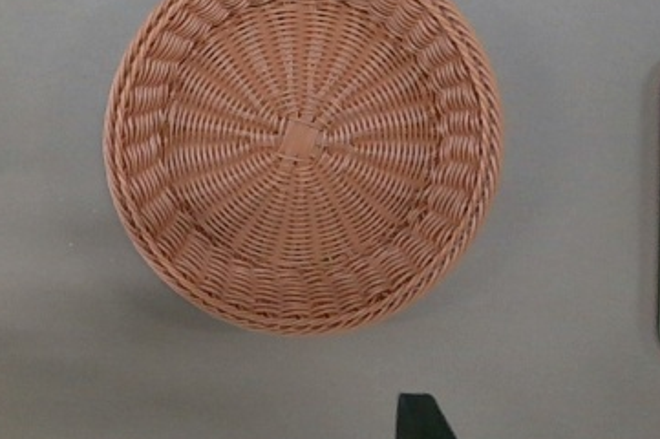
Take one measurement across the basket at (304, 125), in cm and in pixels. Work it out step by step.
Physical size: about 28.9 cm
Edge pixels: (105, 137), (500, 137)
Size in pixels = 500 - 105 = 395 px
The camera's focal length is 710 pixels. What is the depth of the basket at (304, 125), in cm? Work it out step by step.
Distance = focal length * physical size / size in pixels = 710 * 28.9 / 395 = 51.9 cm
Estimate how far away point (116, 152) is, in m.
0.527
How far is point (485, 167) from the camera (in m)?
0.519
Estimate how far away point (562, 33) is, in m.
0.560
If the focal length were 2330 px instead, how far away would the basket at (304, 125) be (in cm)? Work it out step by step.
Distance = focal length * physical size / size in pixels = 2330 * 28.9 / 395 = 170.5 cm
